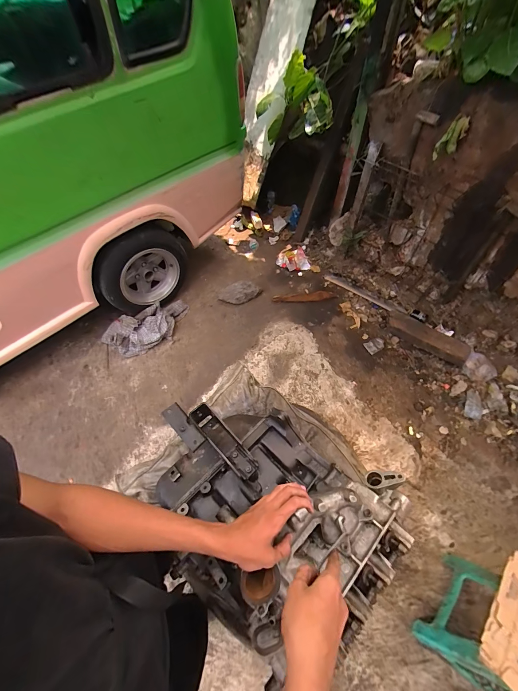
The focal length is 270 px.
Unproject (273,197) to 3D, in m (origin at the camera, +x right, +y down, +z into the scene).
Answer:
(0.112, -1.158, 2.139)

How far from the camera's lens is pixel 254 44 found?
188.6 cm

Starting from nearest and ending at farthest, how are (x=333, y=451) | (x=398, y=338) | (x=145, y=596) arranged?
(x=145, y=596) < (x=333, y=451) < (x=398, y=338)

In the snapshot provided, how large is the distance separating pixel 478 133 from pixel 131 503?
1.581m

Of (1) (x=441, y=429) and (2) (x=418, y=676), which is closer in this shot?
(2) (x=418, y=676)

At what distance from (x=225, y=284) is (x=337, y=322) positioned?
764mm

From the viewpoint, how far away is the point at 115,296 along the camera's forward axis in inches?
59.39

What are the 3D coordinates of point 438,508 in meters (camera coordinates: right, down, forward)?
(0.787, 0.717, 1.202)

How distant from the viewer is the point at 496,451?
1275 millimetres

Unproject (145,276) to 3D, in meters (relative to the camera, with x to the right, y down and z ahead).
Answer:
(-0.648, -0.392, 1.567)

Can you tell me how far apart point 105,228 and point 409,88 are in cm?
139.0

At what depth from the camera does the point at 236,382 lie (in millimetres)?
885

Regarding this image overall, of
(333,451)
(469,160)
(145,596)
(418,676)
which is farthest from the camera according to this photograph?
(469,160)

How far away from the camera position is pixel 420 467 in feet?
4.191

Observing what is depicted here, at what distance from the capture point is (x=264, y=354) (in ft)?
5.251

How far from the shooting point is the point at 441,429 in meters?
1.342

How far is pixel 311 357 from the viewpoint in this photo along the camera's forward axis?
1571mm

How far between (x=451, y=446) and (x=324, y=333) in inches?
32.77

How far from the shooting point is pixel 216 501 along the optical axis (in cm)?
59.1

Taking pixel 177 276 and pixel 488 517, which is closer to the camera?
pixel 488 517

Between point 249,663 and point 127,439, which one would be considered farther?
point 127,439

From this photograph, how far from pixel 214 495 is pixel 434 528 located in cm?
111.8

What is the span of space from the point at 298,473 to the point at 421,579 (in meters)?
0.952
